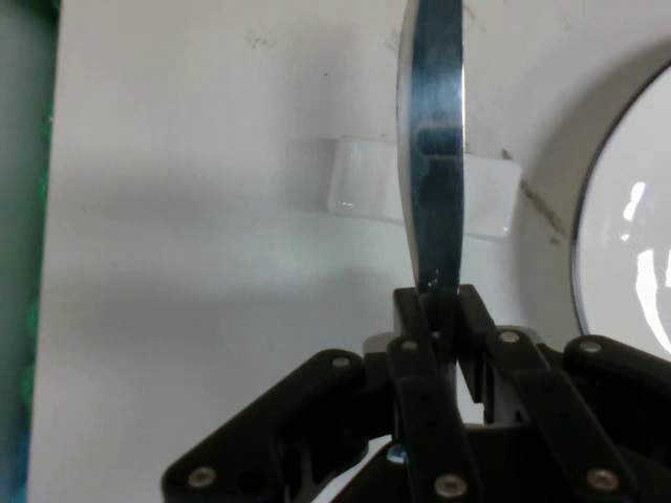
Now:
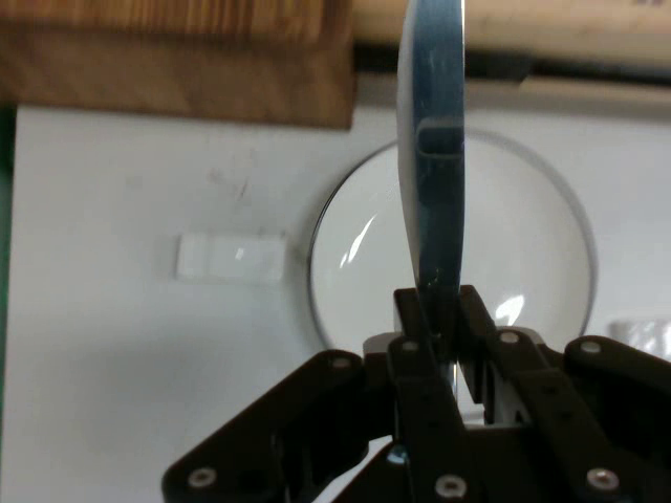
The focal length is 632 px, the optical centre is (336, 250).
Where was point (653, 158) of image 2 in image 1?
out of view
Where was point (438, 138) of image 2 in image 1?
moved
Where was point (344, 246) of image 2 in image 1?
[624, 192]
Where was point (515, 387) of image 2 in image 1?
on the gripper
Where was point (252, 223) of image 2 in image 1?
hidden
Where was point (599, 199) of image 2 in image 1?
out of view
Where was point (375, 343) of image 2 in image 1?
on the gripper
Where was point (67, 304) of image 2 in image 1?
[143, 230]
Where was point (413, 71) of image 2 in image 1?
moved
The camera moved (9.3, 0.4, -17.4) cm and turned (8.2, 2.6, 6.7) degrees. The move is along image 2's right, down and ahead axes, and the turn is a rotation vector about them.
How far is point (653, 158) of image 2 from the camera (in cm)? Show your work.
In image 1: out of view, so can't triangulate
Estimated depth ≈ 45.3 cm
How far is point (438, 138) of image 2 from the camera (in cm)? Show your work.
In image 1: it moved, so can't triangulate
Estimated depth ≈ 16.6 cm
